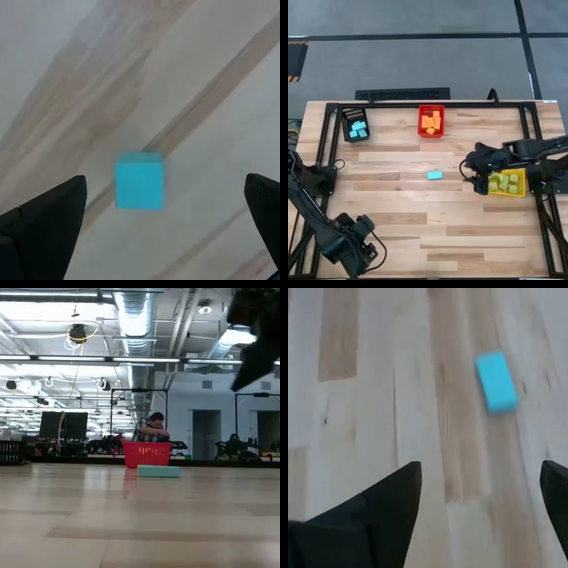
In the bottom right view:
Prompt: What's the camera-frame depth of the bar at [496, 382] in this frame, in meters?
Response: It's about 0.249 meters away.

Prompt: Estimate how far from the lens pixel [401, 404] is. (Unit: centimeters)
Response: Estimated at 27.6 centimeters.

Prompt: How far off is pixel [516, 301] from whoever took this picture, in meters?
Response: Looks like 0.293 meters.

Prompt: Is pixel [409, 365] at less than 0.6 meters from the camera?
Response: Yes

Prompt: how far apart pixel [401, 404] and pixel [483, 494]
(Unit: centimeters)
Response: About 12.5 centimeters, straight-line.

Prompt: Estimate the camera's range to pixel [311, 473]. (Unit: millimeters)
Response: About 270 millimeters from the camera.

